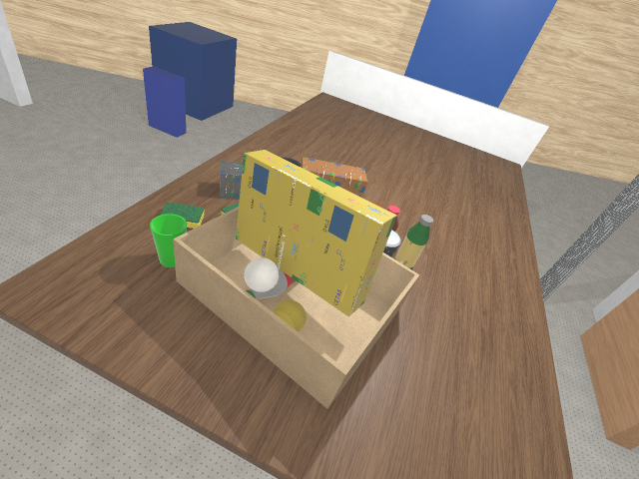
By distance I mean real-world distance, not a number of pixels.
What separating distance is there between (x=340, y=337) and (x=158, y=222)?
0.448 metres

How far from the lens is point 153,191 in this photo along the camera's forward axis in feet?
6.350

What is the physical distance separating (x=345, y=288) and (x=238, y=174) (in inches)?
19.28

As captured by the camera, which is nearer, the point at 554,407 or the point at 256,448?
the point at 256,448

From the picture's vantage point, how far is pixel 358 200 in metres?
0.602

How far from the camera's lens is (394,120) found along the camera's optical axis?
1776 millimetres

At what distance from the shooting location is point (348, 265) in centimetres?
60.7

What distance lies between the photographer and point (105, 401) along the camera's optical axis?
1.104 meters

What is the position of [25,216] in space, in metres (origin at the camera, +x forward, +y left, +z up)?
(1.602, 1.358, 0.108)

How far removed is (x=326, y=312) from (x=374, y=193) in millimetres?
563

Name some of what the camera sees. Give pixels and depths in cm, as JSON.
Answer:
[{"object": "cup", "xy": [166, 241], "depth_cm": 69.5}, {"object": "sponge", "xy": [186, 212], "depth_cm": 86.3}, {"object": "bottle", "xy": [414, 241], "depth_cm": 84.9}, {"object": "ball", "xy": [261, 274], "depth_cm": 64.3}]

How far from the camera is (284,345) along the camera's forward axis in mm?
591

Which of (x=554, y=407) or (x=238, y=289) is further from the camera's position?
(x=554, y=407)

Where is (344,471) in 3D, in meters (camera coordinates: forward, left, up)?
(0.534, -0.039, -0.357)

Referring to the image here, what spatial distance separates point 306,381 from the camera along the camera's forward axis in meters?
0.601

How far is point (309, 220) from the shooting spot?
629 mm

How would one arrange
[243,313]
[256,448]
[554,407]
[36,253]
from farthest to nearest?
[36,253] → [554,407] → [243,313] → [256,448]

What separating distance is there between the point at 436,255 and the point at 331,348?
1.539ft
